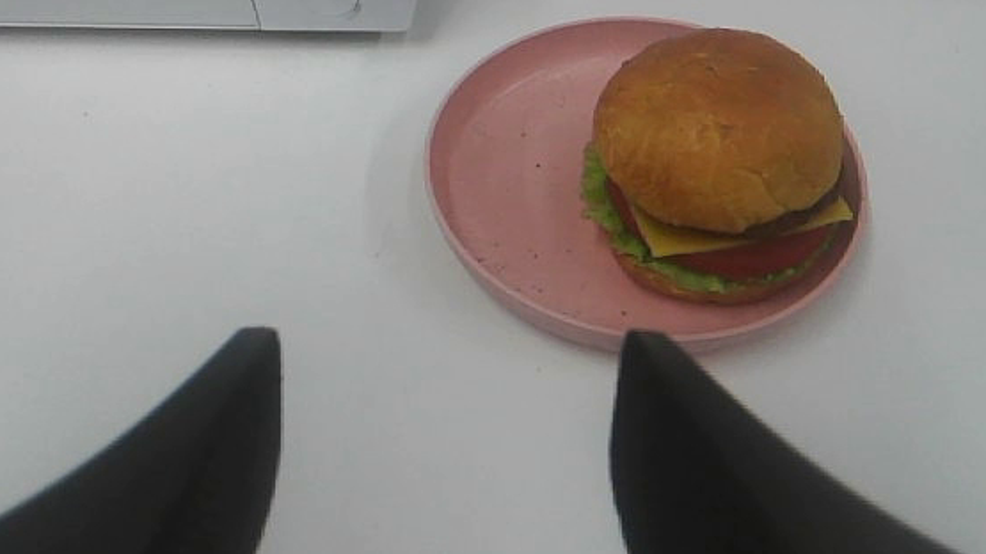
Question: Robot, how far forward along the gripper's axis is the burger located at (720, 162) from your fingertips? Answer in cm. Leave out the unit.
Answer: 21.2

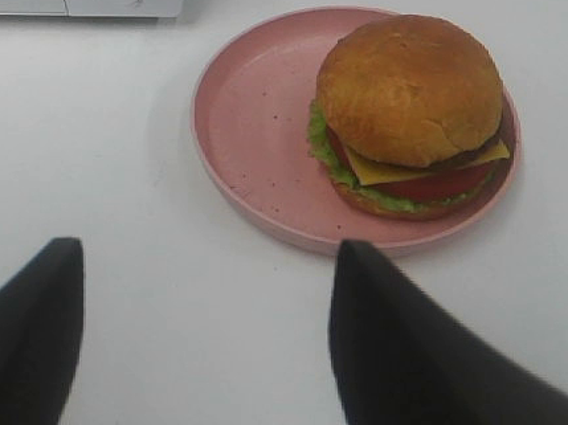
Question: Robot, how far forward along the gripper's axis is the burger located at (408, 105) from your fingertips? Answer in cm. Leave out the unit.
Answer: 21.4

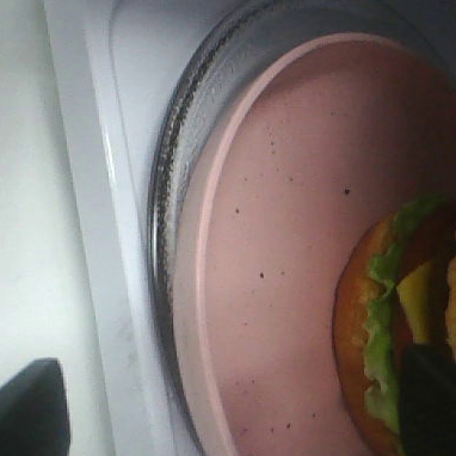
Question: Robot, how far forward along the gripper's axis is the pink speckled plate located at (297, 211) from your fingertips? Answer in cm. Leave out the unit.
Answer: 12.1

